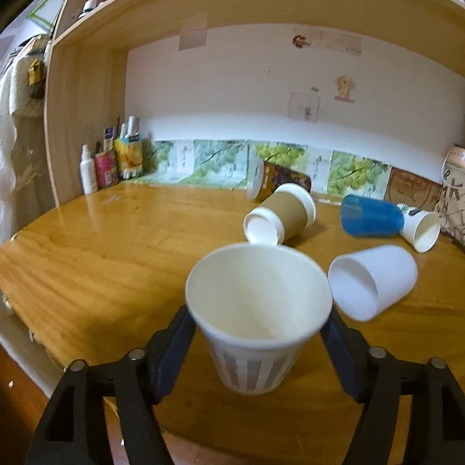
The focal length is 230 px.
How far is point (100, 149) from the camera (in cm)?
44.3
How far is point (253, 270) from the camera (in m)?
0.138
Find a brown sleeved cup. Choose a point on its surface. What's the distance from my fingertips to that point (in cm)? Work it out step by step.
Where the fingertips would meet: at (260, 311), depth ~ 12.9 cm
Brown sleeved cup: at (284, 215), depth ~ 26.3 cm
Ahead = object depth - fingertip depth = 26.3 - 12.9 = 13.4 cm
Right of the fingertips ~ 2.9 cm
Down from the fingertips ~ -7.7 cm
Total distance = sqrt(ahead**2 + right**2 + down**2) = sqrt(13.4**2 + 2.9**2 + (-7.7)**2) = 15.7 cm
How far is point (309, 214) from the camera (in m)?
0.291
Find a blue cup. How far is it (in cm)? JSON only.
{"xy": [371, 217], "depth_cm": 30.8}
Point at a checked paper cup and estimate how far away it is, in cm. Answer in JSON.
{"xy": [255, 320], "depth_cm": 14.5}
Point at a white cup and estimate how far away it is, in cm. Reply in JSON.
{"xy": [420, 229], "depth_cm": 30.3}
